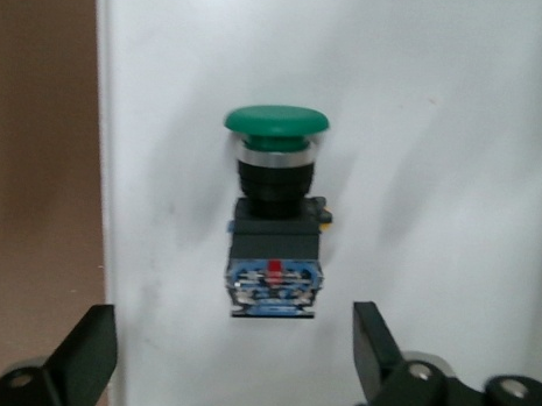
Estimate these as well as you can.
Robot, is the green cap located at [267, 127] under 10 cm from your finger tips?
Yes

